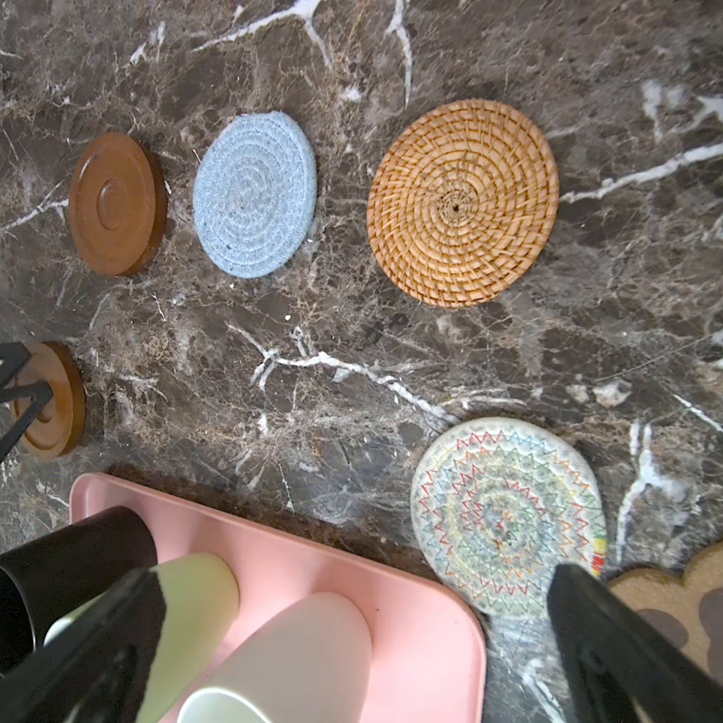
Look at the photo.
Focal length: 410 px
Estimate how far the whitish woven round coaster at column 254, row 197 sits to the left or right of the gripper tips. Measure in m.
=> It's 0.073 m left.
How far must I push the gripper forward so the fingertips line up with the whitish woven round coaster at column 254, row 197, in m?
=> About 0.240 m.
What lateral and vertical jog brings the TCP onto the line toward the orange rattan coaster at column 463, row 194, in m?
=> 0.059 m right and 0.063 m up should do it.
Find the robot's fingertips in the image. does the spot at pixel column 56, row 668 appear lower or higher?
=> The spot at pixel column 56, row 668 is lower in the image.
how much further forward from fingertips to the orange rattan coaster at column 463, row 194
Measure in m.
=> 0.182 m forward.
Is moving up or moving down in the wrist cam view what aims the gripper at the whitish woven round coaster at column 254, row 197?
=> Shift up.
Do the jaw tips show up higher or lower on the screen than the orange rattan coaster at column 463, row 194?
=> The jaw tips are lower in the image.
